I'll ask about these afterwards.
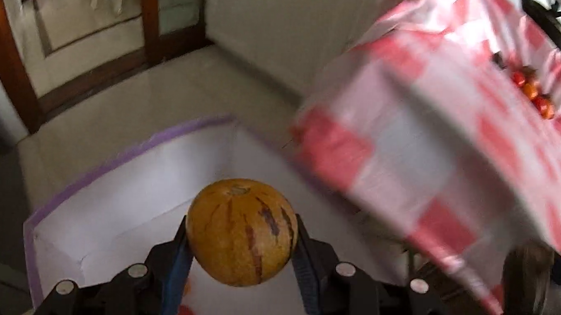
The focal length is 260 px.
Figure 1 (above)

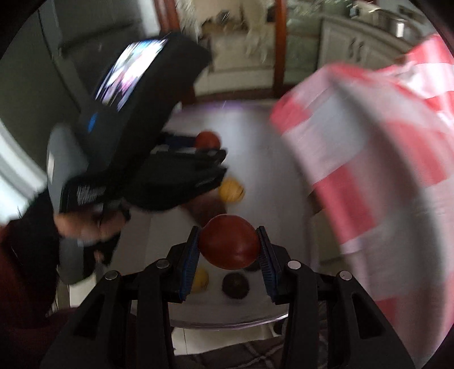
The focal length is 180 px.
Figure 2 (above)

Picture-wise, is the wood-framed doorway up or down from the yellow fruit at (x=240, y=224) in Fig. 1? up
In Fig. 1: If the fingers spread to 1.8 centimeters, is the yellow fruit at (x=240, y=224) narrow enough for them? nope
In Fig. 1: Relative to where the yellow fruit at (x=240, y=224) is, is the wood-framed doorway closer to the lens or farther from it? farther
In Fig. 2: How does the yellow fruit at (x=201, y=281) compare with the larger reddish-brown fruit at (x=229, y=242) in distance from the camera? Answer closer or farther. farther
